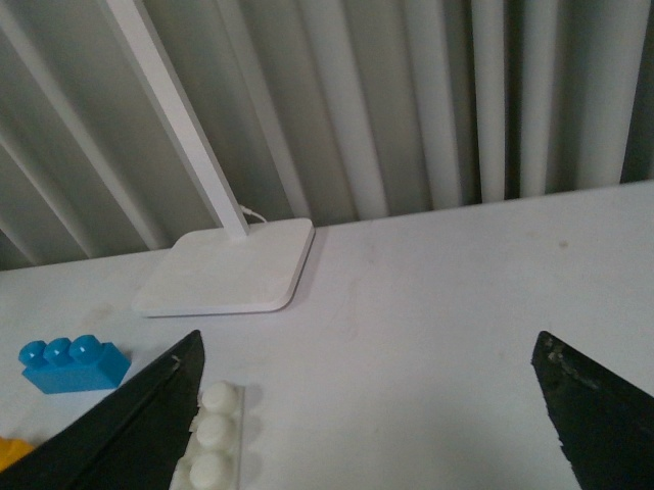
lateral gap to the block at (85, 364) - left 244 mm
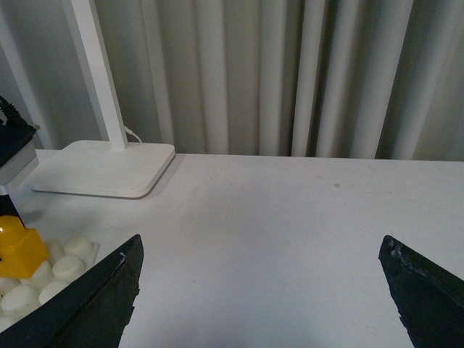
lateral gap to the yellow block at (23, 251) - left 194 mm
